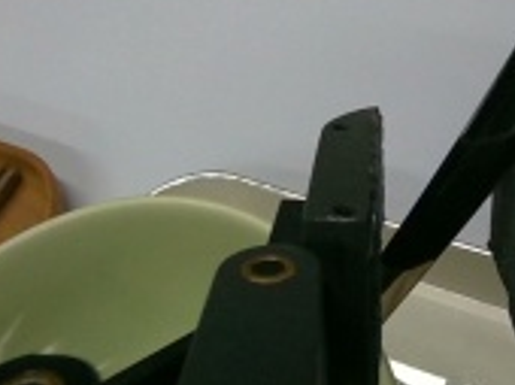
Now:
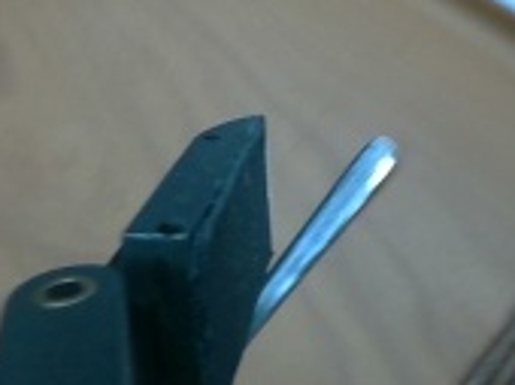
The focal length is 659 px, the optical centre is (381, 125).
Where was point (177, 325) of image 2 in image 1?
on the gripper
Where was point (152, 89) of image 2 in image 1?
out of view
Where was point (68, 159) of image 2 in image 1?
out of view
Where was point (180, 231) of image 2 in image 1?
on the gripper
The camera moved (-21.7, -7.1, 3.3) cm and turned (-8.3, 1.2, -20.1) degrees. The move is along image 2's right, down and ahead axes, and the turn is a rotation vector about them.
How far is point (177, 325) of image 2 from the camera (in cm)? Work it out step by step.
In image 1: it moves with the camera, so can't triangulate
Estimated depth ~ 7.2 cm
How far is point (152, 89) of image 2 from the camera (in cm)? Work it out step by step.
In image 1: out of view, so can't triangulate
Estimated depth ~ 21.5 cm
